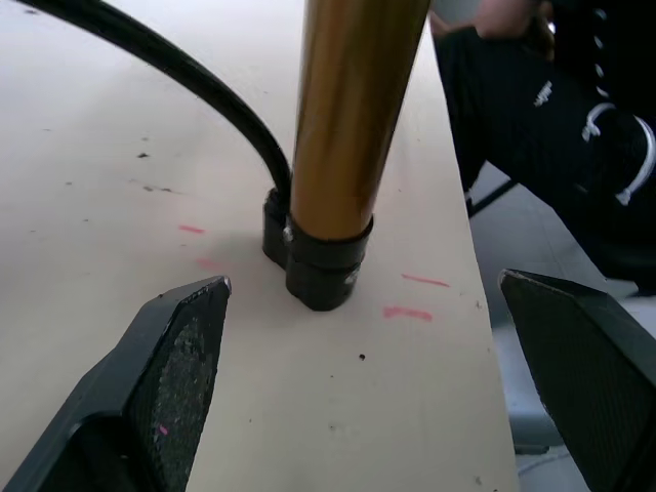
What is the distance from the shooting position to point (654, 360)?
0.202 ft

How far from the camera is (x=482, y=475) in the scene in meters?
0.128

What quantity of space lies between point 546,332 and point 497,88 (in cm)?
93.0

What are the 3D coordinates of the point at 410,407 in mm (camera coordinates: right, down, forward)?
(28, 55, 137)

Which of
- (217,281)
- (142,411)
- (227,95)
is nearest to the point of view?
(142,411)

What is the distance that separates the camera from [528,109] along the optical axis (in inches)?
33.00

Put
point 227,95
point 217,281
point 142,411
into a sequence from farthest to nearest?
point 227,95, point 217,281, point 142,411

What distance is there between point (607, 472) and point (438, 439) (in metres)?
0.071

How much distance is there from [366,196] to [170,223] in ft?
0.296

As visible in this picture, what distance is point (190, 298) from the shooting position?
7.9cm

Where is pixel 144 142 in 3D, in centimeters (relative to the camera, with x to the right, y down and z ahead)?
(-9.5, -5.4, 20.5)

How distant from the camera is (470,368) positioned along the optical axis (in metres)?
0.154

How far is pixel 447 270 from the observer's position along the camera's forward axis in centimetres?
18.9

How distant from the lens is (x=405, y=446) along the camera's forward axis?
0.128m

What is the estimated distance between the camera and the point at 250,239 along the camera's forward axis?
17.4cm

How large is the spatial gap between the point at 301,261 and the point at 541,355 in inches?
3.31

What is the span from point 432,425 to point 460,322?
0.162ft

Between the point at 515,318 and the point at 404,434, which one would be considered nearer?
the point at 515,318

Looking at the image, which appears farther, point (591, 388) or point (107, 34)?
point (107, 34)

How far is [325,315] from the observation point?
157 mm

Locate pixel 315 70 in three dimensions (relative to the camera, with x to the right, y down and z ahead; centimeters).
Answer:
(-0.4, -4.6, 10.4)

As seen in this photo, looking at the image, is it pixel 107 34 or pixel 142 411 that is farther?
pixel 107 34

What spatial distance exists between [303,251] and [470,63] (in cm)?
93.1
